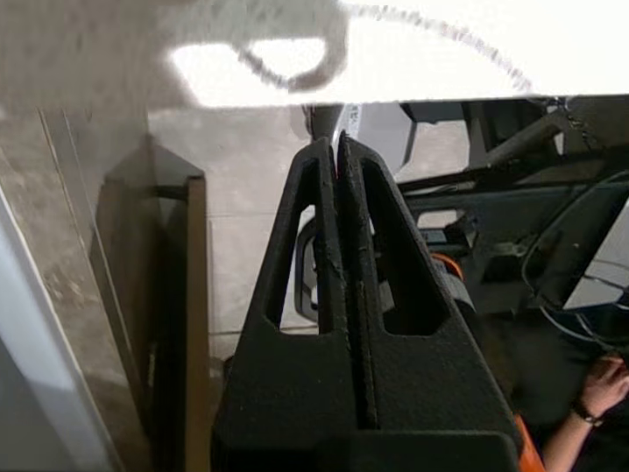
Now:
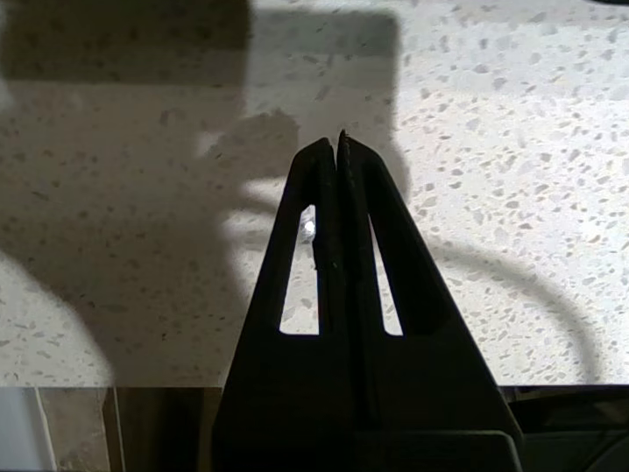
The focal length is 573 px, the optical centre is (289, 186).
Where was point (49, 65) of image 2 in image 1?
out of view
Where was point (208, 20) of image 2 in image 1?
out of view
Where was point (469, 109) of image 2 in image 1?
out of view
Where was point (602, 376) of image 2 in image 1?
[574, 83]
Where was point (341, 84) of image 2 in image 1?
out of view
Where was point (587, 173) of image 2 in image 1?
out of view
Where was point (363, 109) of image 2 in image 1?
out of view
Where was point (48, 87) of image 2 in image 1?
out of view
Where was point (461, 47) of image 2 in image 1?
out of view
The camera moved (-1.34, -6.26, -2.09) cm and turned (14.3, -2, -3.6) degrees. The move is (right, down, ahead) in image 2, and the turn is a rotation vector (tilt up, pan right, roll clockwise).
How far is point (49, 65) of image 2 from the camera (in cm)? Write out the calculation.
Match in image 1: out of view, so can't triangulate
Estimated depth ≈ 17.2 cm
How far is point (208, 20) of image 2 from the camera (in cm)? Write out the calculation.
Match in image 1: out of view, so can't triangulate
Estimated depth ≈ 16.8 cm
